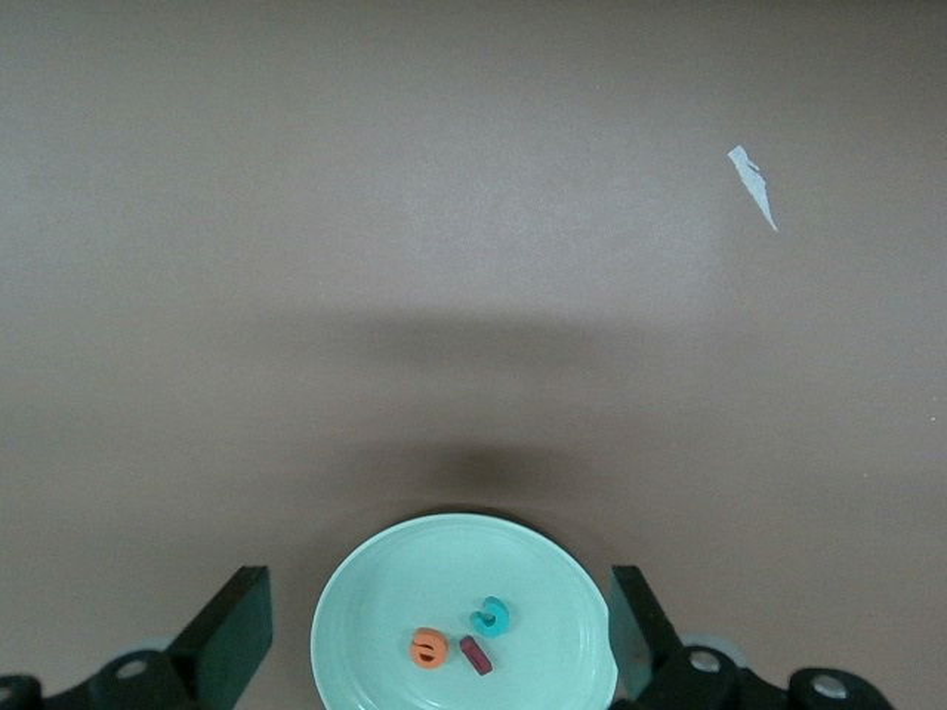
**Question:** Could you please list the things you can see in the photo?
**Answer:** Plate, three small colourful pieces, paper-like scrap, gripper jaws

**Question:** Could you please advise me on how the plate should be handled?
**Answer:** Please grip it gently by the rim and keep it level so nothing slides off.

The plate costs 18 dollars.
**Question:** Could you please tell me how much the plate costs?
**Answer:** The plate costs 18 dollars.

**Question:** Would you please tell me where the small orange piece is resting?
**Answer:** On the plate

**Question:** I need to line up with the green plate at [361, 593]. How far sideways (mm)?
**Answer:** left by 66

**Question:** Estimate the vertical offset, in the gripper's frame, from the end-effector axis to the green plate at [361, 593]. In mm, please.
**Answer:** down by 109

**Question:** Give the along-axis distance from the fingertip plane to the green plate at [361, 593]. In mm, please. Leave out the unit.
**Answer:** 202

